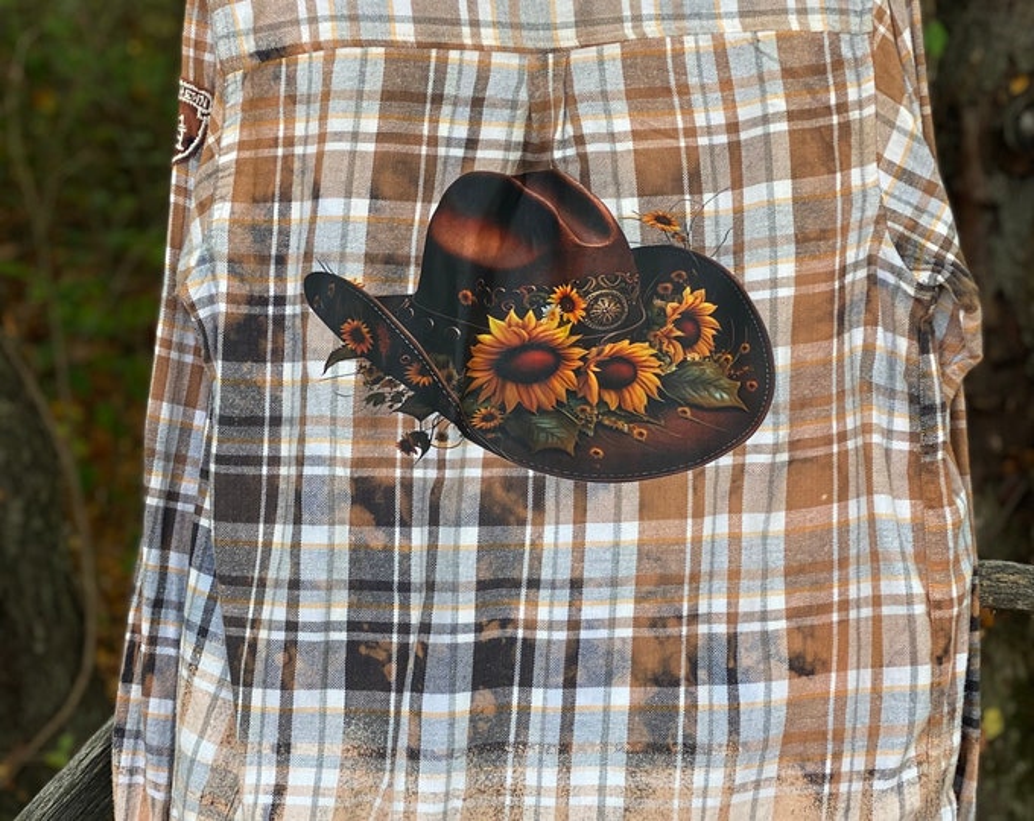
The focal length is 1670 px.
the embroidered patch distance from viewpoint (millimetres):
975
